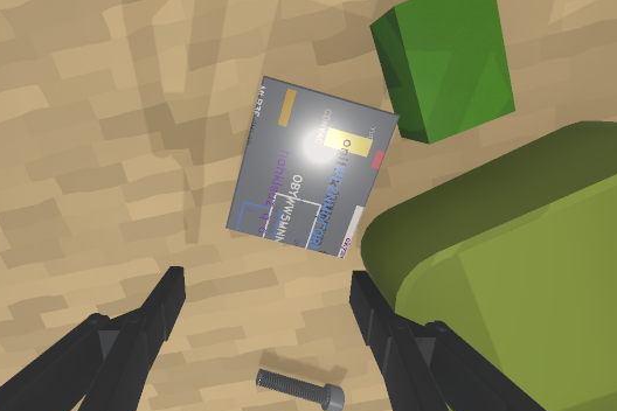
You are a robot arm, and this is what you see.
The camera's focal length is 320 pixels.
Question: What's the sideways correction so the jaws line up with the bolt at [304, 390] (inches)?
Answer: right 0.9 inches

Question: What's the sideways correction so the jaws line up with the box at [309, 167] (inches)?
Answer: right 0.7 inches

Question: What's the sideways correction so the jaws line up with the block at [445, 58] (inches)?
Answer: right 2.7 inches

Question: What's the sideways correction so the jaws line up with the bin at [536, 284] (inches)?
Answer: right 6.1 inches

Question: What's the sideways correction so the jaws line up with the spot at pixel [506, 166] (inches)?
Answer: right 4.5 inches

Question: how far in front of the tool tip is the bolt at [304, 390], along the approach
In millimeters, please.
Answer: 9 millimeters

